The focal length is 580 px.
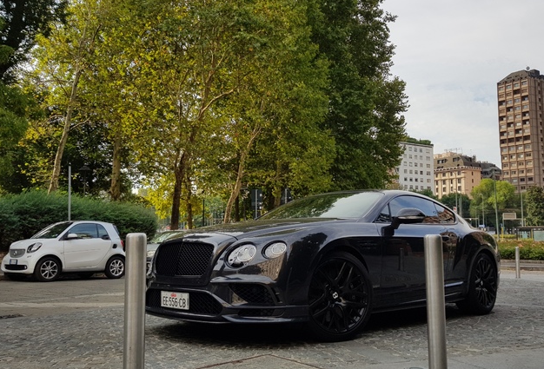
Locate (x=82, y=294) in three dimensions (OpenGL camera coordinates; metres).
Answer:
(-3.85, -2.24, -11.77)

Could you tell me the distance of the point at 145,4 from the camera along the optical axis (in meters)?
23.6

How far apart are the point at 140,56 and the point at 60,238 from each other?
38.6 feet

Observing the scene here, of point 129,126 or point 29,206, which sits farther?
point 129,126

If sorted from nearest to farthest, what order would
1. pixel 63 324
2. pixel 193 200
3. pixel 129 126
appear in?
pixel 63 324 < pixel 129 126 < pixel 193 200

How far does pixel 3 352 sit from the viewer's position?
5118 millimetres

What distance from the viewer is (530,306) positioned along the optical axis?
8.24 m

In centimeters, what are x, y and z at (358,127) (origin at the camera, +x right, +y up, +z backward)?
(487, 323, -3264)

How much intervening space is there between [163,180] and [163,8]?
44.9ft

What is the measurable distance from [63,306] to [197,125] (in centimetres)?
1586

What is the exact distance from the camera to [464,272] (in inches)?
278

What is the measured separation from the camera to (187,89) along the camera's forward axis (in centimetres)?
2530

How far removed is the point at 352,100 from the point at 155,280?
89.9 feet

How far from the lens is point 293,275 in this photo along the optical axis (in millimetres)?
5137

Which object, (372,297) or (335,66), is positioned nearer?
(372,297)

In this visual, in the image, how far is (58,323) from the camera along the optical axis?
6849 mm

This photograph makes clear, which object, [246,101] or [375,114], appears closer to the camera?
[246,101]

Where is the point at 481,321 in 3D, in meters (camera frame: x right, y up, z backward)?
(2.46, -1.61, -6.79)

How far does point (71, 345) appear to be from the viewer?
532 cm

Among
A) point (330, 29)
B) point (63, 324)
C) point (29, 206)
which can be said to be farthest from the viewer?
point (330, 29)

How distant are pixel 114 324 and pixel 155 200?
40.0 m

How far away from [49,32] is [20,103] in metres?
2.89

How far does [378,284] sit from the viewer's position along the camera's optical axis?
5849mm
